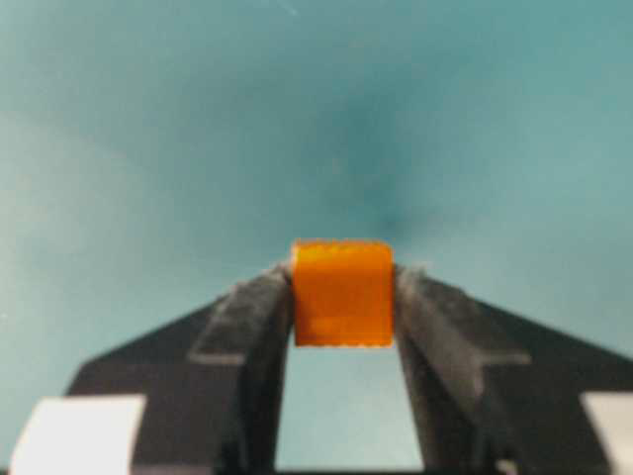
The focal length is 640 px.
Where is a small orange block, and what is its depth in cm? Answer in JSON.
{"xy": [341, 279], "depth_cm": 13.8}
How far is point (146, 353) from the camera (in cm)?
9.4
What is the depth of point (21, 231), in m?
0.21
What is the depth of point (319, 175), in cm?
20.9
